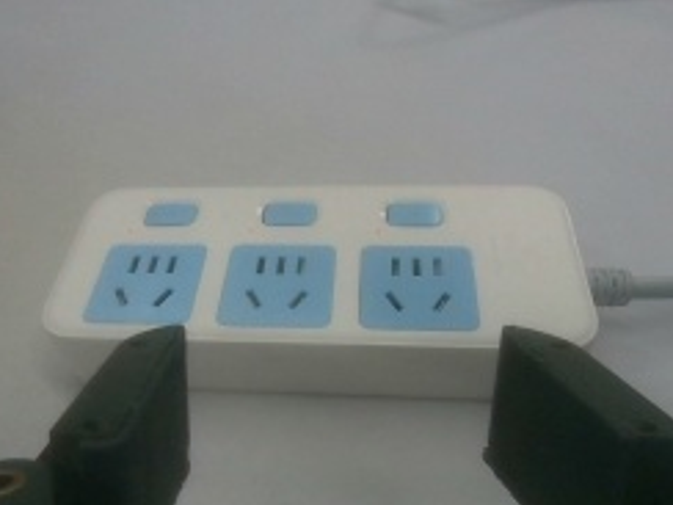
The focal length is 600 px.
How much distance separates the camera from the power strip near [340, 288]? Around 18.3 cm.
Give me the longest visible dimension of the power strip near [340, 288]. Maybe 16.5 cm.
